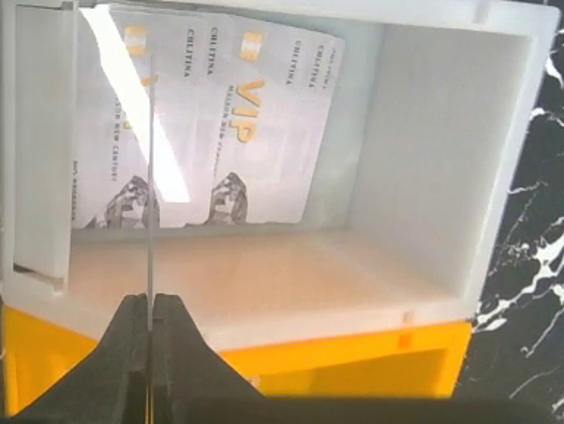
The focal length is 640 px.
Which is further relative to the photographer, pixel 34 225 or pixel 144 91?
pixel 144 91

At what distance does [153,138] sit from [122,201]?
0.029 meters

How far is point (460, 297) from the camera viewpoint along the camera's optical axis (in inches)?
10.46

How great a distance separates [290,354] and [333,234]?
0.097 m

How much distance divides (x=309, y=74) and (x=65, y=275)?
13.7cm

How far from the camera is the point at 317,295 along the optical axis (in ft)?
0.813

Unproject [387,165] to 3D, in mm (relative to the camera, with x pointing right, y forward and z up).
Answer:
(45, 297, 21)

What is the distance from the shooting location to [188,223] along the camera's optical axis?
27.2 cm

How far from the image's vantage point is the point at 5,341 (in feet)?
0.727

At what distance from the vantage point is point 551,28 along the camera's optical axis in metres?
0.237

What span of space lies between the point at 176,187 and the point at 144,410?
0.614 feet

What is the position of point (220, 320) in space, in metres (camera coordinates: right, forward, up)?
(-0.021, 0.215, -0.037)

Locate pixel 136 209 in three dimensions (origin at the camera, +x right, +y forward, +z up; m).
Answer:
(-0.060, 0.257, 0.001)

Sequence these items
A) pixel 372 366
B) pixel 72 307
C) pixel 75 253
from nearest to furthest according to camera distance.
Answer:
pixel 72 307 < pixel 75 253 < pixel 372 366

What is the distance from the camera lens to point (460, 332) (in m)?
0.271

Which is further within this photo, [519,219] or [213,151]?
[519,219]

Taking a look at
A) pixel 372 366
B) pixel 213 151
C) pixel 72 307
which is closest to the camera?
pixel 72 307

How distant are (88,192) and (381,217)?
0.439ft

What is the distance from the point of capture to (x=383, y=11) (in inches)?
7.91

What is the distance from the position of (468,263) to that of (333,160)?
77 millimetres

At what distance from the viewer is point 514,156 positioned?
0.821 ft

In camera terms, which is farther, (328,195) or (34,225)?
(328,195)

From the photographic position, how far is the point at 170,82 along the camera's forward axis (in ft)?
0.810
